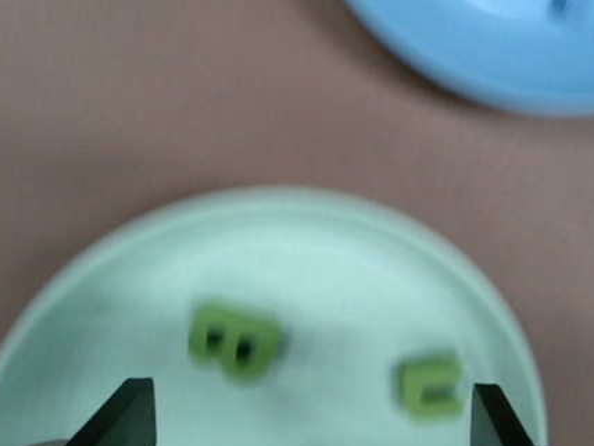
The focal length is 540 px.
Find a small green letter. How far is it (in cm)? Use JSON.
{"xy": [231, 336], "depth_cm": 19.2}
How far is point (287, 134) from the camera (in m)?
0.194
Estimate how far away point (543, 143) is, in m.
0.208
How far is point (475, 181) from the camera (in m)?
0.206
